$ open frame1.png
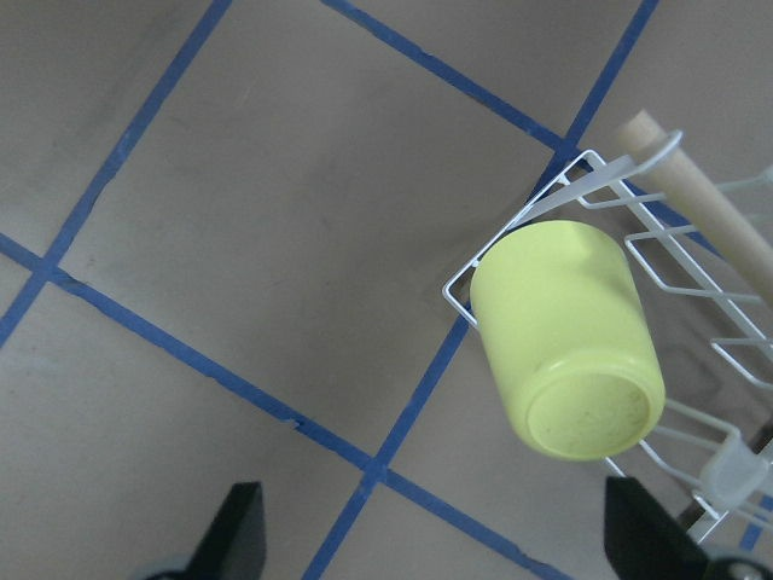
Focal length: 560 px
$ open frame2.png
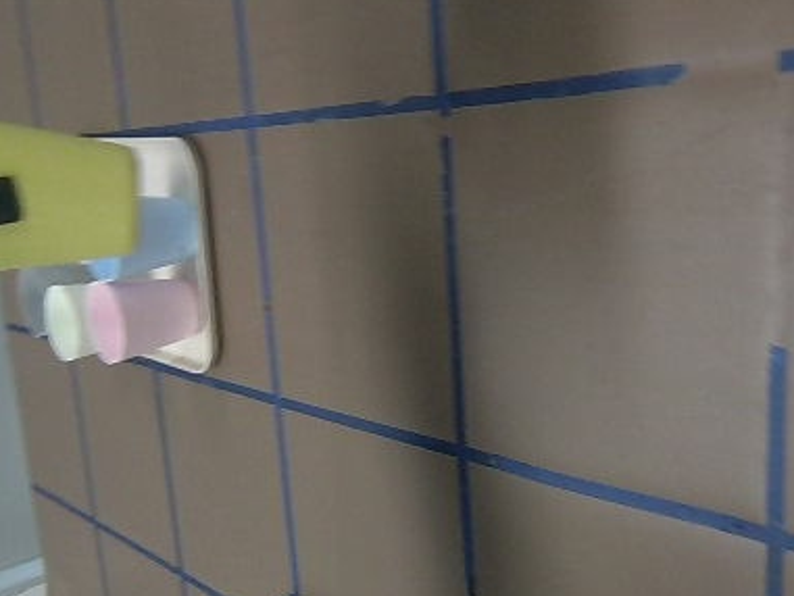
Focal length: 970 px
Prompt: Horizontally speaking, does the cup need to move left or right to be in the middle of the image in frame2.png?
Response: right

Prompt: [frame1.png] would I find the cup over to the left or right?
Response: right

